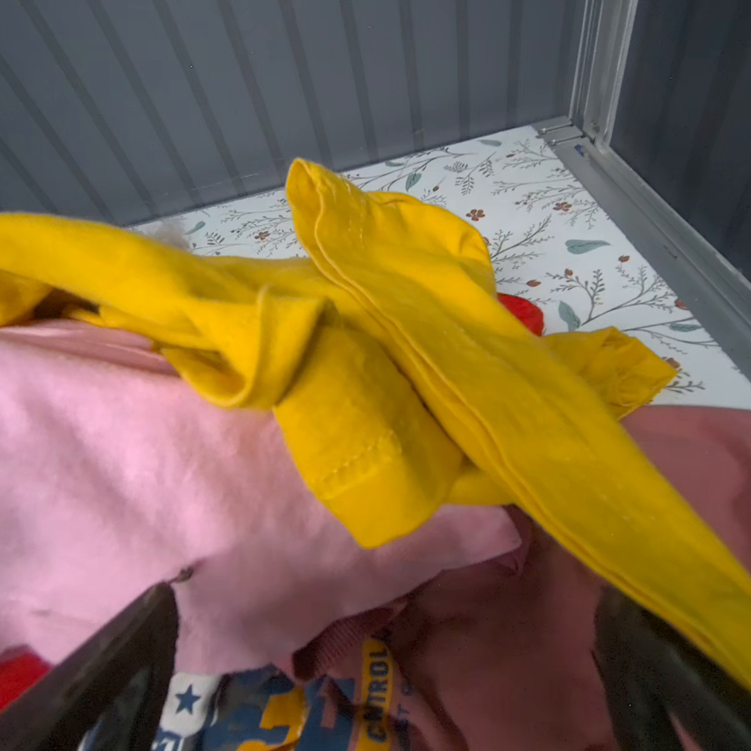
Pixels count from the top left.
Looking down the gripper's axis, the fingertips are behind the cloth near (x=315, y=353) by 2.8 centimetres.
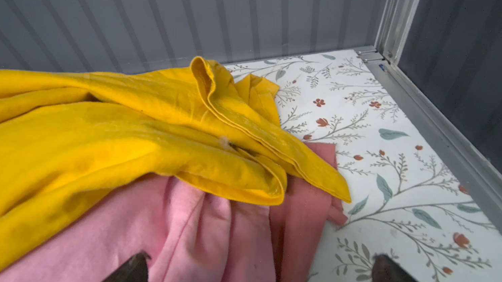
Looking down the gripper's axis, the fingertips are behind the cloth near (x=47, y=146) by 3.4 centimetres.
